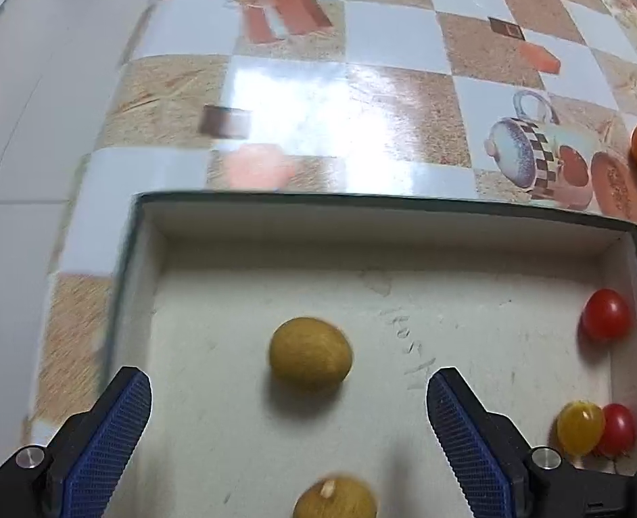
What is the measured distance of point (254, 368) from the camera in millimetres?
148

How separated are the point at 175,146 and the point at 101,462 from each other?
0.489ft

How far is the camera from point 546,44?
233 mm

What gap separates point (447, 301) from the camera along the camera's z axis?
0.160m

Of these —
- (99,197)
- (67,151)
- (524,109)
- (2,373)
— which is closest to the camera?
(99,197)

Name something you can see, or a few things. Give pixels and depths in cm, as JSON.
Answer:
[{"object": "red cherry tomato", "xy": [606, 314], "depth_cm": 14.5}]

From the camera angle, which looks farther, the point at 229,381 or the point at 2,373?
the point at 2,373

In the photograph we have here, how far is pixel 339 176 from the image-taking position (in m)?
0.185

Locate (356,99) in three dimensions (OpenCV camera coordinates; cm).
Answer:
(2.0, -8.1, 20.3)

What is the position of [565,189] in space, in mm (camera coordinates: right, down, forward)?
(130, -36, 189)

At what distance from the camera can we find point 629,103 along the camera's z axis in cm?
21.9

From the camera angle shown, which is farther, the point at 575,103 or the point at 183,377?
the point at 575,103

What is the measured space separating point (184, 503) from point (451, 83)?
0.240 metres

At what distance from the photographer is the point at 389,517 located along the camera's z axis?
12.9 cm

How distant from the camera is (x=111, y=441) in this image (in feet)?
0.267

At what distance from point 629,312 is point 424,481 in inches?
4.50

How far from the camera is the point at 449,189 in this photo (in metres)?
0.185

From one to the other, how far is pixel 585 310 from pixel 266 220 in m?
0.141
